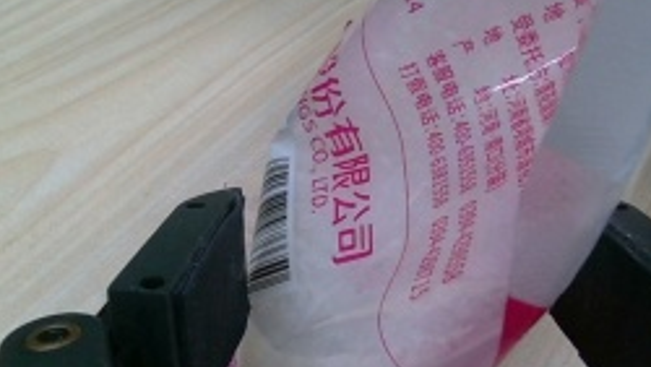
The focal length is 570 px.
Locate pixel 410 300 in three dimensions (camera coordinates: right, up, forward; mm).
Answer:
(12, -17, 80)

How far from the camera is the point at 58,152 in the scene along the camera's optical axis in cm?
17.8

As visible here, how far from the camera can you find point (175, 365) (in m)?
0.070

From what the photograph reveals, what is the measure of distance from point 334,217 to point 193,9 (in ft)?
0.547

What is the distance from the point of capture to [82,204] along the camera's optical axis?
0.167m

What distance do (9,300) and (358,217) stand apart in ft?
0.355

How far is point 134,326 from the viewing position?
0.071 meters

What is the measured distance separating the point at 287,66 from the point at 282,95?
15mm

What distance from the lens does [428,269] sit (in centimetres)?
8.0

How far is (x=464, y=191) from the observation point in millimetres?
79

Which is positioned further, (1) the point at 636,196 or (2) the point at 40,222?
(1) the point at 636,196

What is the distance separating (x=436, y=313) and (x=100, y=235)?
11.4cm

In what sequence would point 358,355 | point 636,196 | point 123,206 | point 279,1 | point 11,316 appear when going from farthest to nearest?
point 279,1 > point 636,196 > point 123,206 > point 11,316 > point 358,355

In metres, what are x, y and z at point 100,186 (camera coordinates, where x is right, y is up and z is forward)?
(-0.066, -0.001, 0.172)

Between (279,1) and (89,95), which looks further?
(279,1)

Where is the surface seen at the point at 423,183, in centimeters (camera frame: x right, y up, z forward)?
(1.4, 0.0, 8.2)

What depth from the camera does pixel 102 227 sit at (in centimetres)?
16.3

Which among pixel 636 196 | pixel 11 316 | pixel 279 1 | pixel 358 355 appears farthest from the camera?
pixel 279 1

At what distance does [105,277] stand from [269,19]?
0.406 feet

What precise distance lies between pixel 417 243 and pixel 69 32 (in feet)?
0.588

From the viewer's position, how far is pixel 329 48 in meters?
0.223

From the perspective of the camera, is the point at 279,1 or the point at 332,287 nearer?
the point at 332,287

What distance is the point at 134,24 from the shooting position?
21.9 cm
